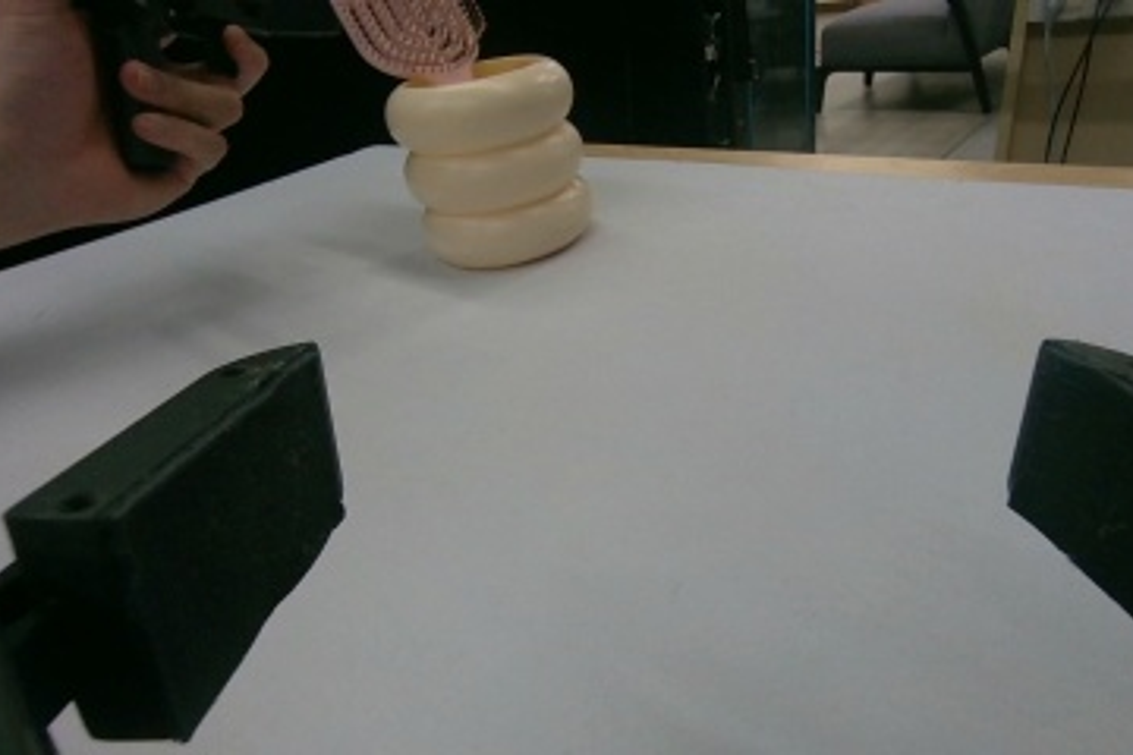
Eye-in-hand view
The depth at the holder is 14.0 inches.
A grasp on the holder requires a jaw opening of about 3.8 inches.
